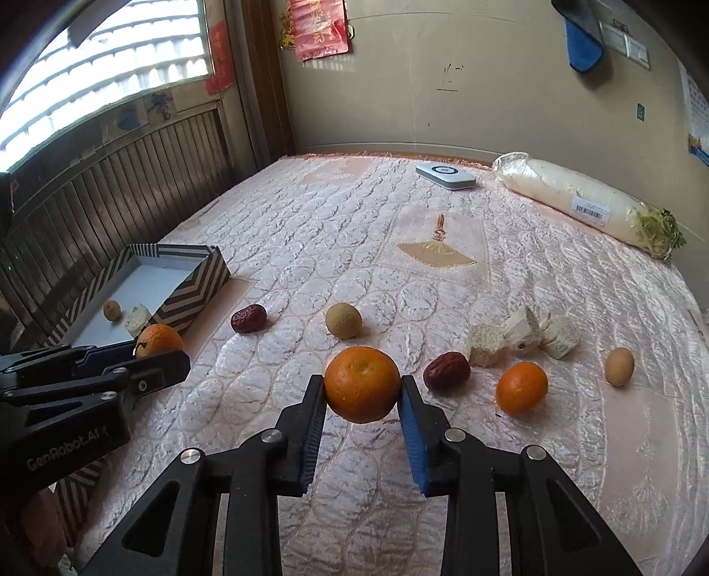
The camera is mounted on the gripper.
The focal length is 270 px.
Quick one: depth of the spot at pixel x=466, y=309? Roughly 20 cm from the viewpoint.
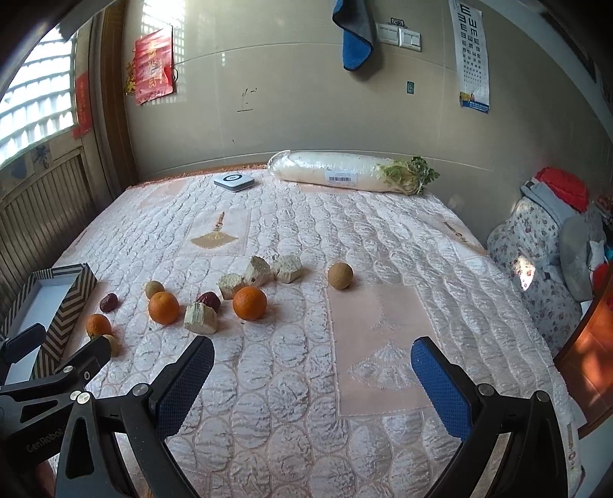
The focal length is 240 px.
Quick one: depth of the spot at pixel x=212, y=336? Roughly 20 cm from the viewpoint.
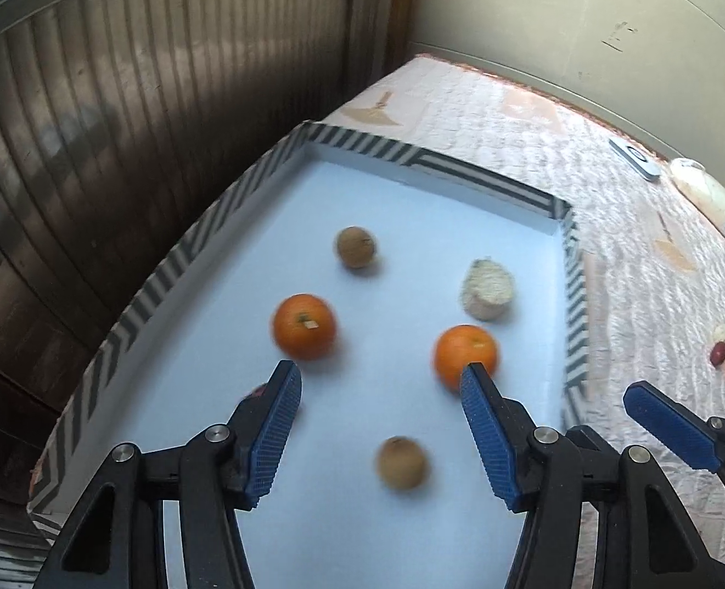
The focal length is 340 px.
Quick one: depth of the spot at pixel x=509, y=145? Roughly 33 cm from the viewpoint.
